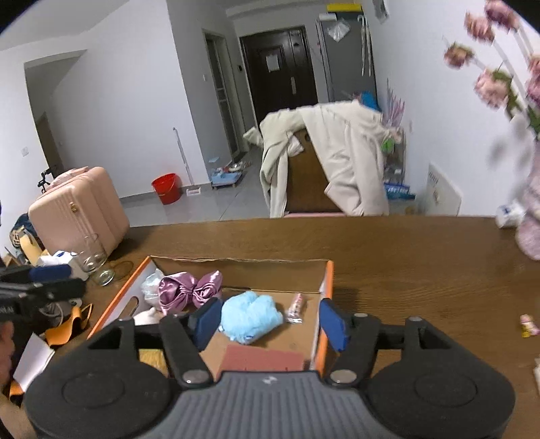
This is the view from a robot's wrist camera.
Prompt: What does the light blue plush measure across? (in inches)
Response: About 3.4 inches.

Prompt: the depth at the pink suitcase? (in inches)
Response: About 19.2 inches.

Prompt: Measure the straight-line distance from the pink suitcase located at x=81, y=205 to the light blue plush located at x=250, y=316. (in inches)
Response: About 20.0 inches.

